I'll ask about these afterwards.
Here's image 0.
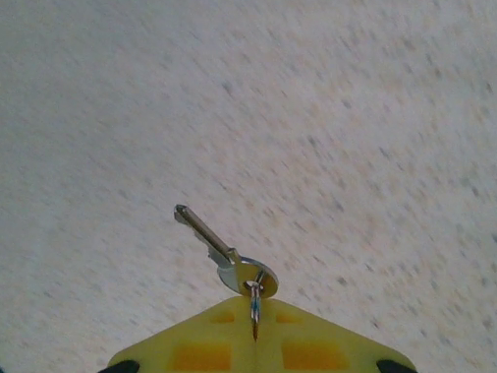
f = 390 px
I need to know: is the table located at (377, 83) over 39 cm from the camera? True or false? false
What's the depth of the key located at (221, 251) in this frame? Looks like 9.2 cm.
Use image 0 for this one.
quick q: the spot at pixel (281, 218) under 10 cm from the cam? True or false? false
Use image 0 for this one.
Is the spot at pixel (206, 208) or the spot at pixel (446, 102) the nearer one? The spot at pixel (446, 102) is closest.
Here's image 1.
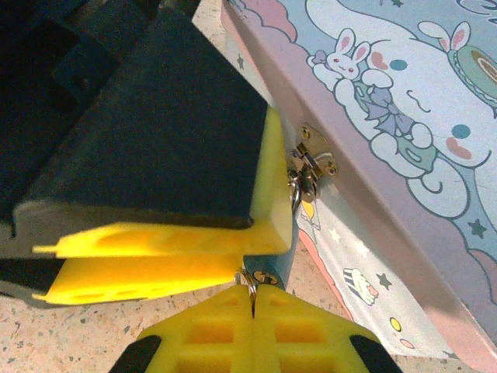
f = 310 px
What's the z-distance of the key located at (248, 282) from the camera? I'd estimate 9.4 cm.
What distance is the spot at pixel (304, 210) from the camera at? I'd estimate 14.3 cm.
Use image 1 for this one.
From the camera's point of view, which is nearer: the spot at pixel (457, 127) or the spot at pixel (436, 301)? The spot at pixel (436, 301) is the nearer one.
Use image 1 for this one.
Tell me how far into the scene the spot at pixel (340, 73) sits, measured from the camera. About 11.4 cm from the camera.
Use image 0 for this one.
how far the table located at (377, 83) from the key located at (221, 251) 14.0 cm
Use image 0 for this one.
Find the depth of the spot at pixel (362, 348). Somewhere near 6.8 cm.
